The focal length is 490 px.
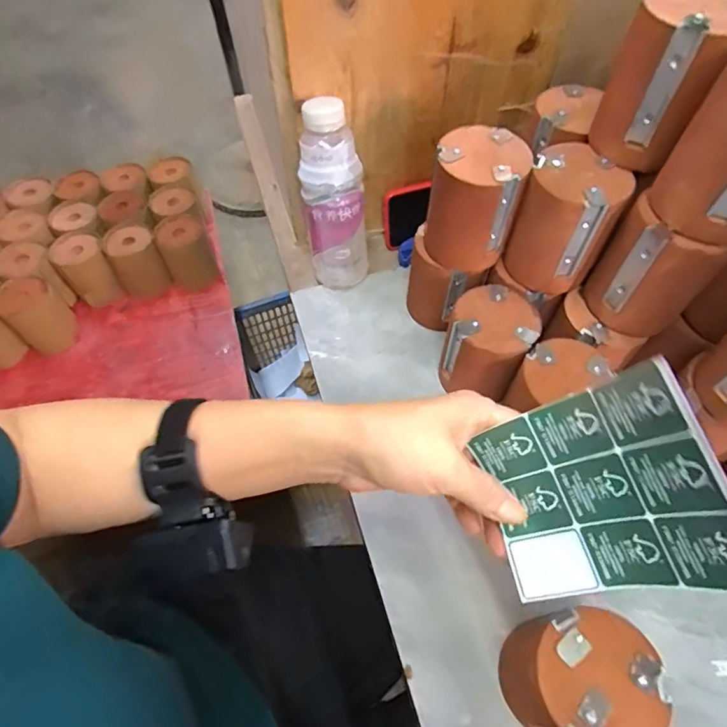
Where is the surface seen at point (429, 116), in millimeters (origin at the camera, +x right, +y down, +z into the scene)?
(70, -265, 524)

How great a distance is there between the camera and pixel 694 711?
37.0cm

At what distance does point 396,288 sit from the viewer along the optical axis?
0.599m

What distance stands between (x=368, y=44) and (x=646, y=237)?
296 millimetres

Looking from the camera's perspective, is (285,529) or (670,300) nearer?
(670,300)

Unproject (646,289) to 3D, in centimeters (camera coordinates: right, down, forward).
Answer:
(22.3, -5.8, 38.6)

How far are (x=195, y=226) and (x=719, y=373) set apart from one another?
2.582 ft

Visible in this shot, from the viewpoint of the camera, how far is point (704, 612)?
1.327 ft

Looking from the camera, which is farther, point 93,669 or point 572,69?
point 572,69

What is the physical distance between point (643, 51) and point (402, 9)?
206 mm

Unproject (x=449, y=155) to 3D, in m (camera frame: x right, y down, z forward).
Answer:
(0.070, -0.171, 0.401)

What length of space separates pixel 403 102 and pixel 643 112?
0.769 ft

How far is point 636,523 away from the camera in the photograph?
0.814 ft

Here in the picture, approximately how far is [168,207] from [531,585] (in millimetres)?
843

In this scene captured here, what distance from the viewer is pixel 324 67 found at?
451 millimetres

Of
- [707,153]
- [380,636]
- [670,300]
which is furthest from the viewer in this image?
[380,636]

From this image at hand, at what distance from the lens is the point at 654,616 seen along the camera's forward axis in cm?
40.2

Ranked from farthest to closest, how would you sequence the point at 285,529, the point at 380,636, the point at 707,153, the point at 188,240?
the point at 188,240
the point at 285,529
the point at 380,636
the point at 707,153

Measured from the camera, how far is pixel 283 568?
55.8 centimetres

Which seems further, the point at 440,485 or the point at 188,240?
the point at 188,240

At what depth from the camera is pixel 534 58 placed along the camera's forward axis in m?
0.506

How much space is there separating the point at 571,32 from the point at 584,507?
480mm

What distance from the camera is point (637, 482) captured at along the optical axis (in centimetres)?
24.2
